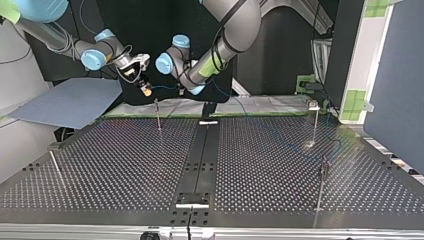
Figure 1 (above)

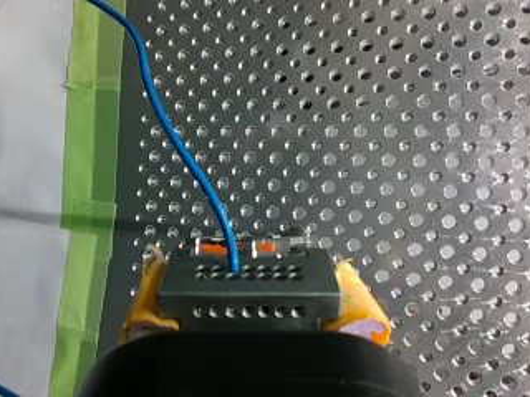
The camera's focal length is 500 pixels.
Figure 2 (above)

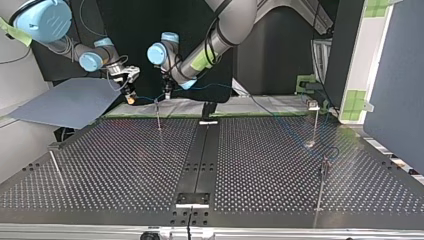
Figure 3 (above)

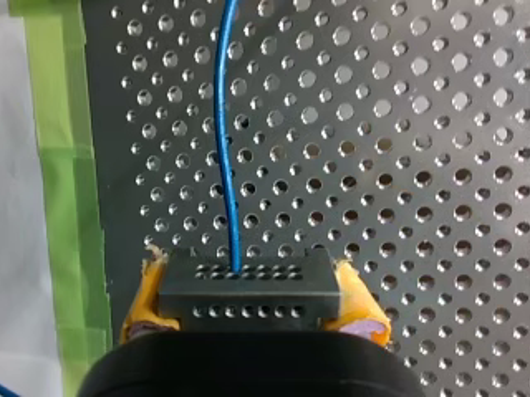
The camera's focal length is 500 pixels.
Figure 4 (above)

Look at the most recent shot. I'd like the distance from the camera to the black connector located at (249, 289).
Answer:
The camera is 11.0 centimetres from the black connector located at (249, 289).
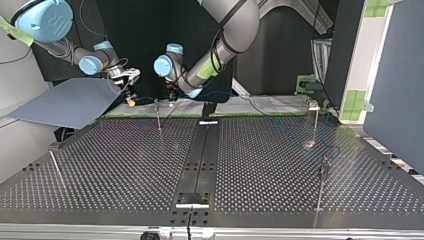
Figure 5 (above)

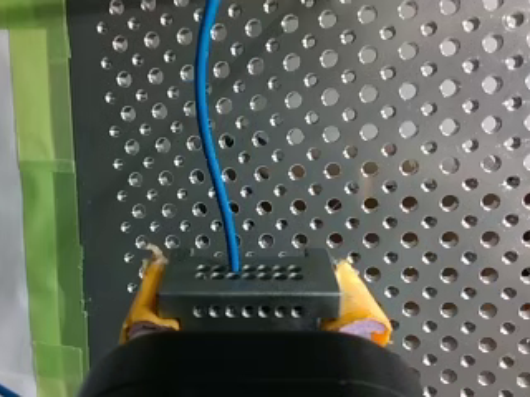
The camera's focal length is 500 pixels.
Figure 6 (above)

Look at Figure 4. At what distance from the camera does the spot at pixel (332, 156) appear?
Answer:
29.1 centimetres.
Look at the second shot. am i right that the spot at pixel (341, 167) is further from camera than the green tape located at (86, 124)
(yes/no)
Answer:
no
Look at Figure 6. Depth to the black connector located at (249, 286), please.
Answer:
The camera is 11.2 centimetres from the black connector located at (249, 286).
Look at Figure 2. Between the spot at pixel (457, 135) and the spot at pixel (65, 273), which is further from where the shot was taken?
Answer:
The spot at pixel (65, 273) lies farther out.
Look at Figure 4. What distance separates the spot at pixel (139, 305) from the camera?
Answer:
The spot at pixel (139, 305) sits about 11.4 centimetres away.
